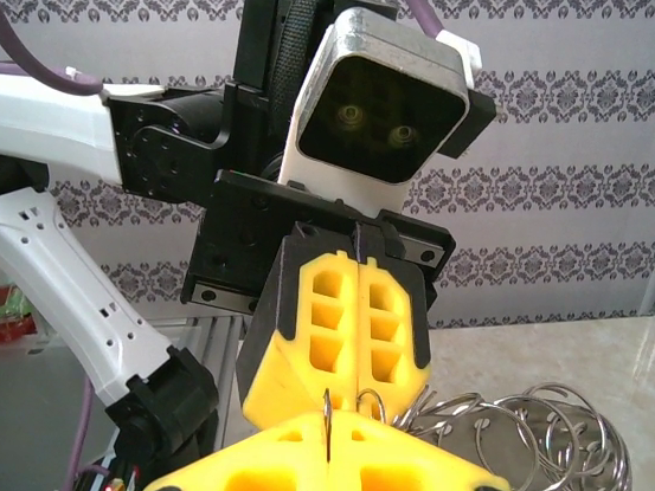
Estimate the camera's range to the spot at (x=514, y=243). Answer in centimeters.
75.3 centimeters

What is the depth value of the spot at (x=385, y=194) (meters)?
0.181 meters

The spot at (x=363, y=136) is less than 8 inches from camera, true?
Yes

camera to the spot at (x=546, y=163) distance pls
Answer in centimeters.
70.0 centimeters

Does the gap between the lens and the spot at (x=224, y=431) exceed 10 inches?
Yes

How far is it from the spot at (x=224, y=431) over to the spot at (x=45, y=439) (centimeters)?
20.5 centimeters

